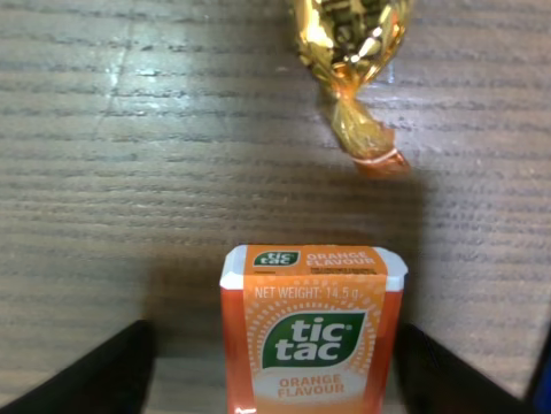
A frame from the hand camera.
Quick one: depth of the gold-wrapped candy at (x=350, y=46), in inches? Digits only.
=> 2.7
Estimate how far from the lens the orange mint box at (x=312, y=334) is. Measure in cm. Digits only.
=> 7.5
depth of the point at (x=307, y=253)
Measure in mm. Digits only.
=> 83
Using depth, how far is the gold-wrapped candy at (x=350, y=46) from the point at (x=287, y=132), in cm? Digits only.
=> 2.0
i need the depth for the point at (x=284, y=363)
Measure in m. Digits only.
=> 0.080
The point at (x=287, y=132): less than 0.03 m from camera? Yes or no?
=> No
